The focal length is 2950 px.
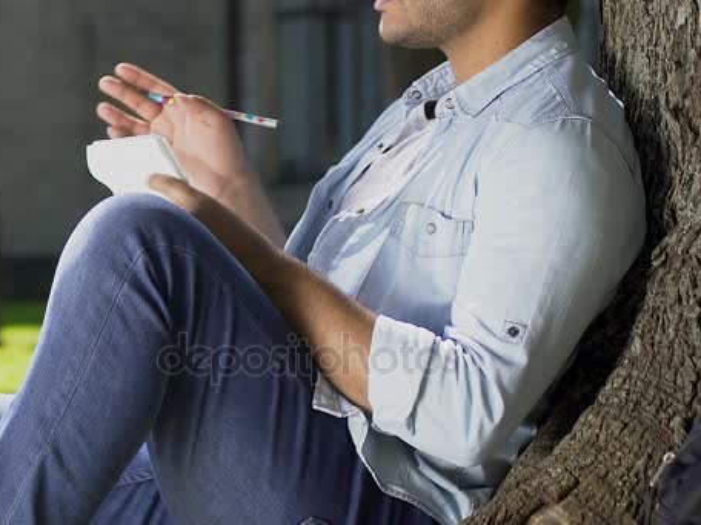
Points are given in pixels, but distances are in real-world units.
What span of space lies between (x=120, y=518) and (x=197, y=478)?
23.0 inches

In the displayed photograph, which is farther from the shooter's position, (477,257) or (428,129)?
(428,129)

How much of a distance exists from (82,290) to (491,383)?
2.12 ft

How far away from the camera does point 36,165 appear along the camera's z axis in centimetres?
2977

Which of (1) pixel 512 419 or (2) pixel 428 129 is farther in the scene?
(2) pixel 428 129

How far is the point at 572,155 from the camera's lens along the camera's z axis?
462cm

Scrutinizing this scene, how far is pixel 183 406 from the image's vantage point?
15.6 ft

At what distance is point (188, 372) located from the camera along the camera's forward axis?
4673mm

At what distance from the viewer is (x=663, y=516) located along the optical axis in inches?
162

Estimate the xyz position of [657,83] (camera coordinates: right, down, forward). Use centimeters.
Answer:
(52, -30, 500)

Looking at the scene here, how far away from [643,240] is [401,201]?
574 mm

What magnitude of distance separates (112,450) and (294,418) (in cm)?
34

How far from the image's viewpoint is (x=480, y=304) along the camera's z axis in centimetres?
457

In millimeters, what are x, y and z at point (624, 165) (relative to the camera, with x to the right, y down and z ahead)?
(439, -156, 4733)

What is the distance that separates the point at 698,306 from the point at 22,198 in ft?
83.9

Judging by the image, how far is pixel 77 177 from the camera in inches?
1170

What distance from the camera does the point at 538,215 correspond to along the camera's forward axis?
4528mm

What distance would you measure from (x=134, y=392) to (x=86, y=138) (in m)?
25.0

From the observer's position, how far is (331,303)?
476 cm

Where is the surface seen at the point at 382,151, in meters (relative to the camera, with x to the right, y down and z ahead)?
(0.06, -0.22, 5.86)
